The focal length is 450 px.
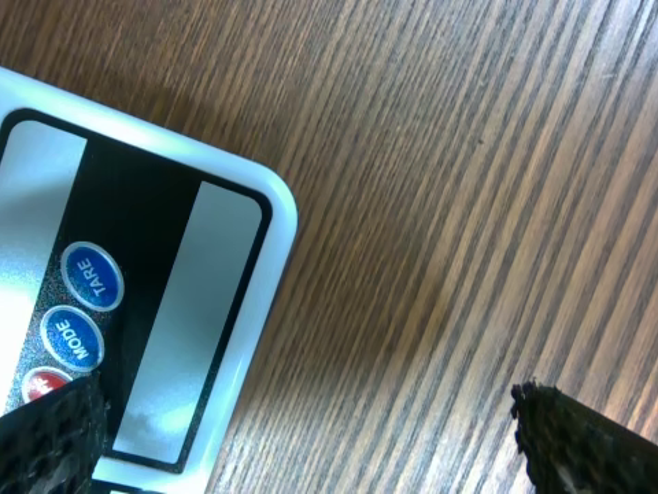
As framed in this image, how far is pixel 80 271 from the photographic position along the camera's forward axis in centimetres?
9.1

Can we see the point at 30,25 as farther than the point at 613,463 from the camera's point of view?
Yes

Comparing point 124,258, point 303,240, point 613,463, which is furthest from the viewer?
point 303,240

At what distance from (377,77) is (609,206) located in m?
0.074

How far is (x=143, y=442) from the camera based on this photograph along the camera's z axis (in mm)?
98

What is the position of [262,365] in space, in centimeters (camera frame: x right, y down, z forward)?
(-1.8, 3.1, 11.7)

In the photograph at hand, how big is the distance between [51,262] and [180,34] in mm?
62

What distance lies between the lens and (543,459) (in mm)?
92

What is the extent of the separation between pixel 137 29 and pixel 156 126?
0.109 ft

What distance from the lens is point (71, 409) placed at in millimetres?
82

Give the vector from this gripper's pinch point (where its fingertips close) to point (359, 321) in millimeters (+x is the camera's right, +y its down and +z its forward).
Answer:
(11, -14, 24)

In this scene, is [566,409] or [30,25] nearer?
[566,409]

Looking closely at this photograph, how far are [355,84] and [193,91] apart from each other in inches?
1.61

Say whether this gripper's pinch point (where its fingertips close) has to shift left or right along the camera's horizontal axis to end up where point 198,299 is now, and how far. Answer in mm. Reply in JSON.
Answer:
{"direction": "left", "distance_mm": 26}

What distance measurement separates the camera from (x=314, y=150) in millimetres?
114

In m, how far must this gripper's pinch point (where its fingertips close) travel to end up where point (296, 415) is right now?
0.028

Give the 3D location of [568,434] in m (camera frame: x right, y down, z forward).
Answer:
(0.045, 0.035, 0.083)

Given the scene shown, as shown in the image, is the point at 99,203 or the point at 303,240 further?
the point at 303,240

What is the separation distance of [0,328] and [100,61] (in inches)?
2.58

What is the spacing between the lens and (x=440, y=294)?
12.1 cm

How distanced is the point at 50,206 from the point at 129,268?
0.020 m

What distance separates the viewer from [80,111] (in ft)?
0.289

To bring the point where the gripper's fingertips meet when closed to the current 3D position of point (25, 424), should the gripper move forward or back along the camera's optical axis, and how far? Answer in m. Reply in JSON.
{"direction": "back", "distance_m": 0.026}

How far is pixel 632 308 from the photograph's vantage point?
0.128m

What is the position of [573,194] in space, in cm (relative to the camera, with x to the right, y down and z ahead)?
(6.7, -1.5, 12.3)

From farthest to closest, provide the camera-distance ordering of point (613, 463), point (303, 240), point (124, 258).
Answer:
point (303, 240) → point (124, 258) → point (613, 463)

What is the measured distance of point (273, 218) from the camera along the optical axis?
0.099 metres
